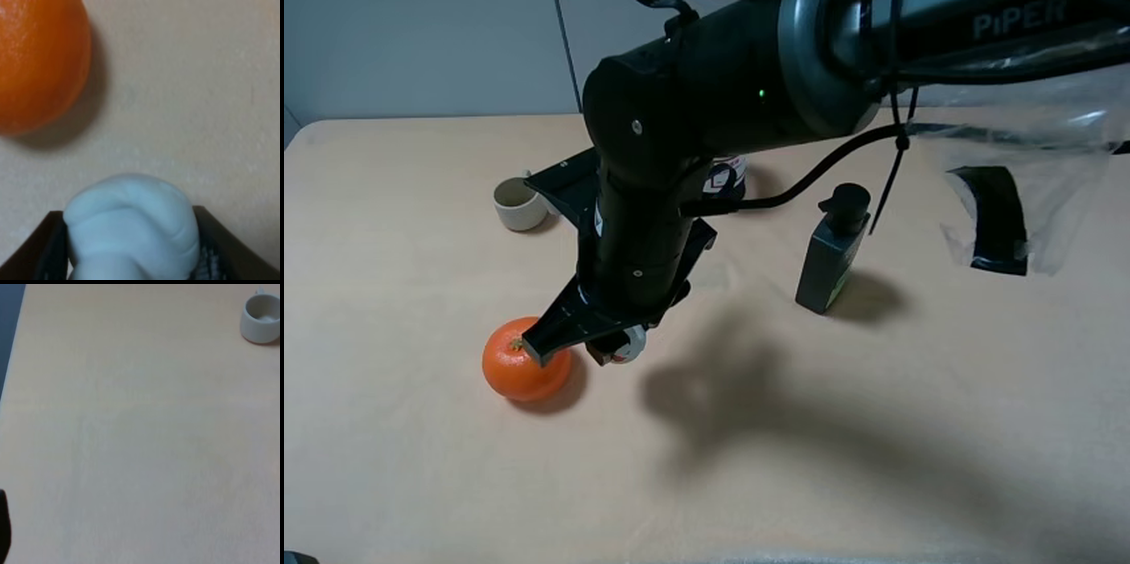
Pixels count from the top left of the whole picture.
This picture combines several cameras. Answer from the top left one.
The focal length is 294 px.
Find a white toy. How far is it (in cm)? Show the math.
Pixel: (131, 226)
Edges: (68, 228), (197, 228)
Apparent size = 197 - 68 = 129 px
Physical size ≈ 4.2 cm
Depth = focal length * physical size / apparent size = 294 * 4.2 / 129 = 9.6 cm
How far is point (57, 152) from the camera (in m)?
0.183
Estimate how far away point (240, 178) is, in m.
0.173
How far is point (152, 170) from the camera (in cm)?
17.8
